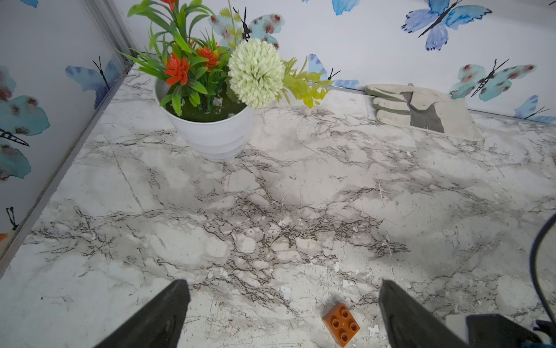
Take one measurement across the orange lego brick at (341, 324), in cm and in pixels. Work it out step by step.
Actual size ≈ 3.3 cm
Edges: (330, 332), (353, 317)
Size in the image = √((353 − 330)² + (332 − 317)²) = 27 px
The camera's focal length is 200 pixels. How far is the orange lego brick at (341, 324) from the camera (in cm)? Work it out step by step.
Depth = focal length × actual size / size in the image = 200 × 3.3 / 27 = 24.4 cm
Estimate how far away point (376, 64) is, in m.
0.432
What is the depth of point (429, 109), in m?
0.446
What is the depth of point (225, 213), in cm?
30.1
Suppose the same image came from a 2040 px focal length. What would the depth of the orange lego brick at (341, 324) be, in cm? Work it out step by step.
Depth = focal length × actual size / size in the image = 2040 × 3.3 / 27 = 249.3 cm
